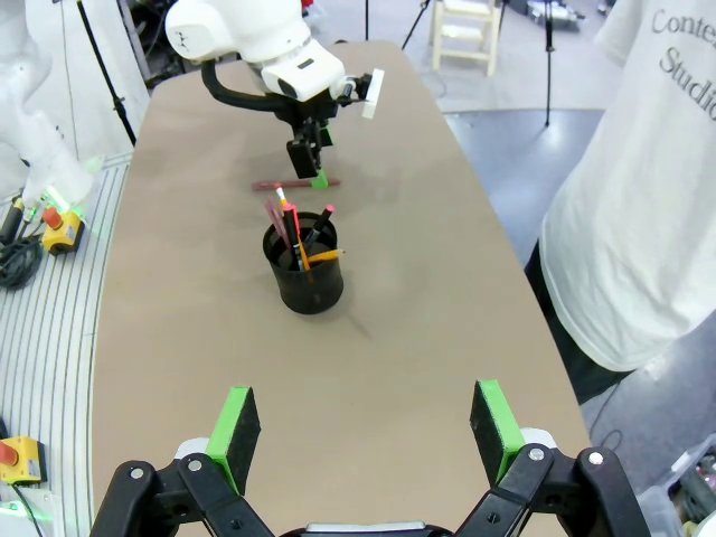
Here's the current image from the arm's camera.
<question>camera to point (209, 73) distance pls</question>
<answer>Depth: 45.4 centimeters.</answer>
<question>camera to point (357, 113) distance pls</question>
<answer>Depth: 72.0 centimeters.</answer>
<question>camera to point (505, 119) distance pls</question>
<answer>Depth: 222.3 centimeters.</answer>
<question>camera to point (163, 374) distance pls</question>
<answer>Depth: 46.2 centimeters.</answer>
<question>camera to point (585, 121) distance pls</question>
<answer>Depth: 224.6 centimeters.</answer>
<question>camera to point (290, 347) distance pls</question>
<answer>Depth: 47.9 centimeters.</answer>
